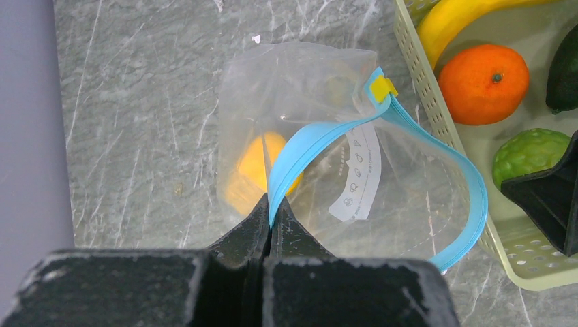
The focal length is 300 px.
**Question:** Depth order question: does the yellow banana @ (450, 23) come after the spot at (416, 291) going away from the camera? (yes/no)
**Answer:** yes

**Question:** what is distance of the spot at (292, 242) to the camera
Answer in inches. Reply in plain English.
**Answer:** The distance between the lens and the spot at (292, 242) is 3.3 in.

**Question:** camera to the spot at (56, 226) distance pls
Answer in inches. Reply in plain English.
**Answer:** Looking through the camera, the spot at (56, 226) is about 17.2 in away.

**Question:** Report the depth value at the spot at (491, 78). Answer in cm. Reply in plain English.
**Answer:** Looking through the camera, the spot at (491, 78) is about 25.4 cm away.

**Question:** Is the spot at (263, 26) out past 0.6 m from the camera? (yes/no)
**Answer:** no

